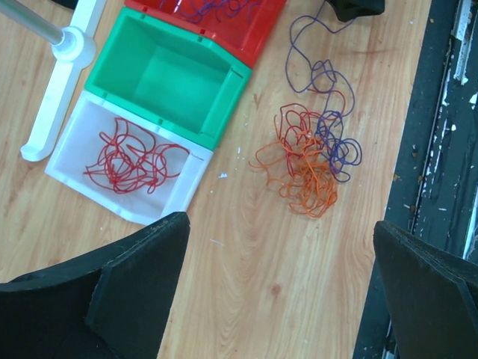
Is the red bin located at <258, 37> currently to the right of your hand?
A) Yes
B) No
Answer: B
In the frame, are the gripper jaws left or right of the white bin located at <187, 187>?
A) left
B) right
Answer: B
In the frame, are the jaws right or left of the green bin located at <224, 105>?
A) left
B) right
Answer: B
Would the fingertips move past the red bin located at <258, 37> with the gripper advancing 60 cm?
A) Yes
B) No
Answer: A
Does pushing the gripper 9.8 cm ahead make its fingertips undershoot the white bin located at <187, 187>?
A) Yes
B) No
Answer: A
